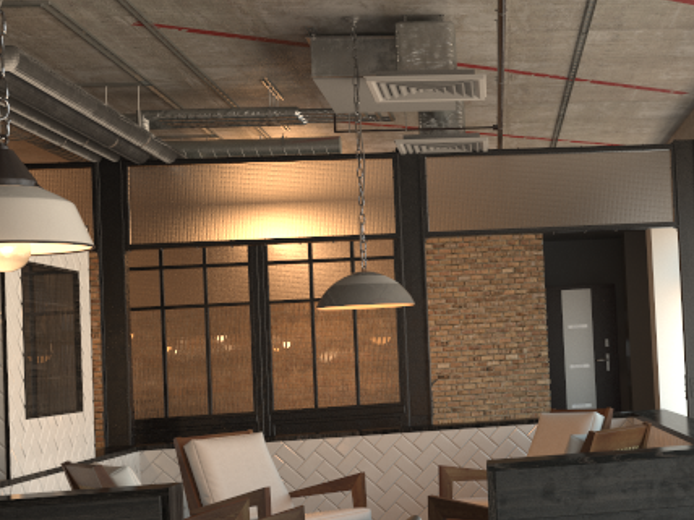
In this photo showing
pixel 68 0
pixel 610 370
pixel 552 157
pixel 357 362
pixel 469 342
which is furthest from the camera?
pixel 610 370

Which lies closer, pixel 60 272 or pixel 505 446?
pixel 60 272

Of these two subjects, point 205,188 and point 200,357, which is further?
point 200,357

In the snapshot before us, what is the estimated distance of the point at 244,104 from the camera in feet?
32.8

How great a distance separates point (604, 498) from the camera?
541 cm

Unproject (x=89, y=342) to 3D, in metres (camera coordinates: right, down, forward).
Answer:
(-1.34, 0.46, 8.19)

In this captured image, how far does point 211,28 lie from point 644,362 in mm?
9335

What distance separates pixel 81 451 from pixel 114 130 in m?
1.90

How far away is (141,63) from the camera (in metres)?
8.69

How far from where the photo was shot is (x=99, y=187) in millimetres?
10021

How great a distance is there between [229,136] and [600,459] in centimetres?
648

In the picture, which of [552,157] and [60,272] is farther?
[552,157]

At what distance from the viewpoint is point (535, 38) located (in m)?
7.94

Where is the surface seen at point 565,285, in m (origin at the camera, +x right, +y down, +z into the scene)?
(2.68, 0.32, 16.93)

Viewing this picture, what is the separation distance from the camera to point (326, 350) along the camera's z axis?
1085cm

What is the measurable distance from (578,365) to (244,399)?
6874mm

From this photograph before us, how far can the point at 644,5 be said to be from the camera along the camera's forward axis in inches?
282

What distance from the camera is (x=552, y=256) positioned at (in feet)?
55.7

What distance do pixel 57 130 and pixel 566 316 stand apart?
9282 millimetres

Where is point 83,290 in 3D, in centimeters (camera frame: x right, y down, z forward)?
(-136, 17, 812)

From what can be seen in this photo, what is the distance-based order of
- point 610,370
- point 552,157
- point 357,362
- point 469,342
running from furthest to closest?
1. point 610,370
2. point 469,342
3. point 357,362
4. point 552,157

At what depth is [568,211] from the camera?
9682mm

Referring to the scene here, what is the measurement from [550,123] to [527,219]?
1.49m
